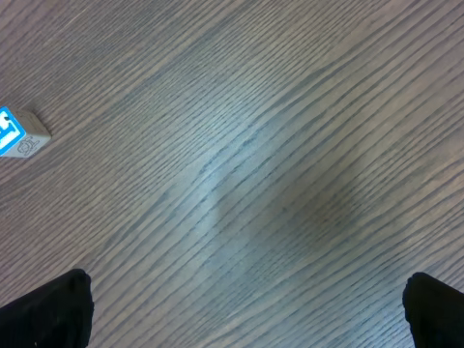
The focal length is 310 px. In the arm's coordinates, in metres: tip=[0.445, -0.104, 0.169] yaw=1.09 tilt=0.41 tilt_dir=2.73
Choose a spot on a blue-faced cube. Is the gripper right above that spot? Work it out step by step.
Blue-faced cube: at (16, 134)
Going straight down, the gripper lands at: (261, 209)
Error right in the image ≈ -0.195 m
Error up in the image ≈ 0.061 m
Image right, in the arm's axes = (cos(yaw), sin(yaw)) = (cos(1.09), sin(1.09)) = (0.462, 0.887)
Image up, in the arm's axes = (-sin(yaw), cos(yaw)) = (-0.887, 0.462)
Move = error right × image right + error up × image up = -0.195 × (0.462, 0.887) + 0.061 × (-0.887, 0.462) = (-0.144, -0.145) m
Goal = tip + move = (0.445, -0.104) + (-0.144, -0.145) = (0.301, -0.249) m
Distance to move = √((-0.144)² + (-0.145)²) = 0.204 m
Lined up (within 0.02 m)? 0.204 ≥ 0.02, so no
